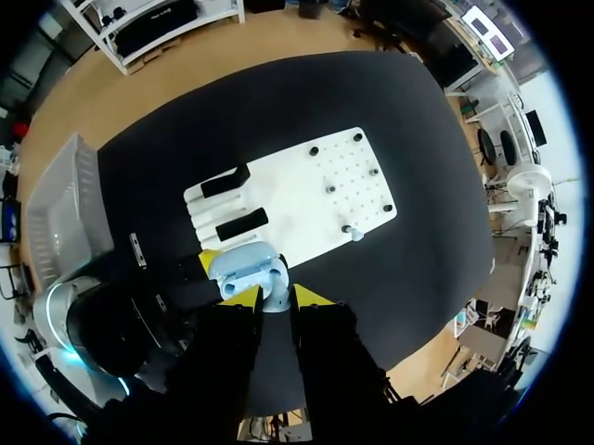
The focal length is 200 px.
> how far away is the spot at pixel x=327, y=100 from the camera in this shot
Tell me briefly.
Close to 28.9 cm.
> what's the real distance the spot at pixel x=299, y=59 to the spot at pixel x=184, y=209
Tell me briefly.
roughly 34.2 cm
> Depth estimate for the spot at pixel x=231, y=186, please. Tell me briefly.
24.8 cm.
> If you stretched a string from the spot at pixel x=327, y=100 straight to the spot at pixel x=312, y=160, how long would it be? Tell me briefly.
Around 12.2 cm.
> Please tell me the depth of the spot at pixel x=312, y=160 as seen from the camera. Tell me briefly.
I'd estimate 27.7 cm.
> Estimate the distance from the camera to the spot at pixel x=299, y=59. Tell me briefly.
I'd estimate 28.9 cm.
